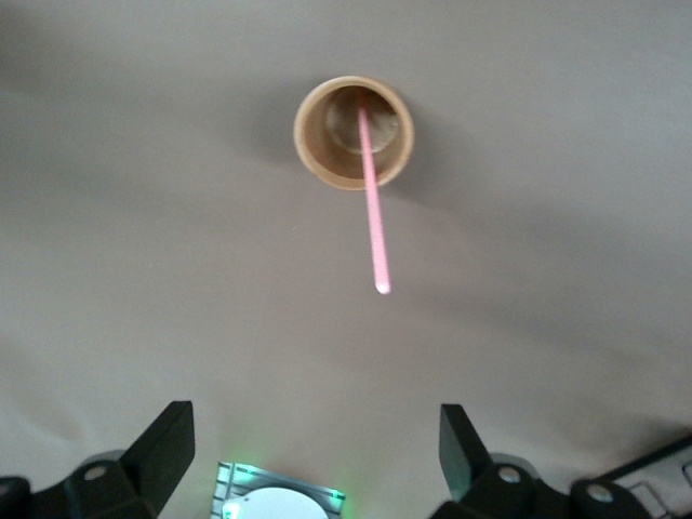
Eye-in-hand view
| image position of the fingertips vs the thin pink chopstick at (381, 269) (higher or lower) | lower |
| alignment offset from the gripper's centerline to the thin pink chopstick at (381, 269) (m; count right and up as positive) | 0.031, 0.044 |
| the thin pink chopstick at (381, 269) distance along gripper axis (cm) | 9.2 |
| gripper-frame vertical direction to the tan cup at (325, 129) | up |
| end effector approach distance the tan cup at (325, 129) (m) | 0.241 |
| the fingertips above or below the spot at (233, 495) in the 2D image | above |
